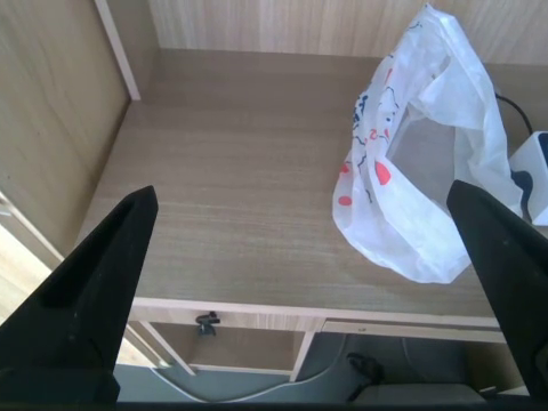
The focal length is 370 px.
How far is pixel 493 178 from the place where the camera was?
19.04 inches

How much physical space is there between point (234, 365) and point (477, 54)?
2.701 feet

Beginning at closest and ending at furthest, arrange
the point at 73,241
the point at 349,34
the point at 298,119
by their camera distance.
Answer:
1. the point at 73,241
2. the point at 298,119
3. the point at 349,34

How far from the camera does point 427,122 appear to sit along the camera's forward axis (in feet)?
1.85

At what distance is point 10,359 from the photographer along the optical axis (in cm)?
6.6

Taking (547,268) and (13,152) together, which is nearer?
(547,268)

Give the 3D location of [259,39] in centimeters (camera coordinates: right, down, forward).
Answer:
(-2.6, -27.9, 64.5)

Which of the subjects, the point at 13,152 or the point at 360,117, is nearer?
the point at 13,152

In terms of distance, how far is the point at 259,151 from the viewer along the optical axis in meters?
0.54

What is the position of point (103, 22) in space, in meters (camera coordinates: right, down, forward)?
(-0.217, -0.232, 0.478)

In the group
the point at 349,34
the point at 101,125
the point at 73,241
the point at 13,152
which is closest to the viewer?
the point at 13,152

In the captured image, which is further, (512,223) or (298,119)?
(298,119)

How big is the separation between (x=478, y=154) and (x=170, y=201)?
401mm

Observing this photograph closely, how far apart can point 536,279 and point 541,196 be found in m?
0.46

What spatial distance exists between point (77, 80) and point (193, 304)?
0.30 m

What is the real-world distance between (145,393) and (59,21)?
905mm

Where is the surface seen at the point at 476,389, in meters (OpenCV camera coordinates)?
(0.524, 0.480, 0.996)

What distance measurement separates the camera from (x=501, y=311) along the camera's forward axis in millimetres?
101

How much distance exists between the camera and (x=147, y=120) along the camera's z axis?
22.17 inches

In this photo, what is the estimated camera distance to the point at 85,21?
0.46m

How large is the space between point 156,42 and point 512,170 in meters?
0.58

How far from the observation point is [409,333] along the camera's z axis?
0.52m

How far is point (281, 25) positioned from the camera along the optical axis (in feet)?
2.05
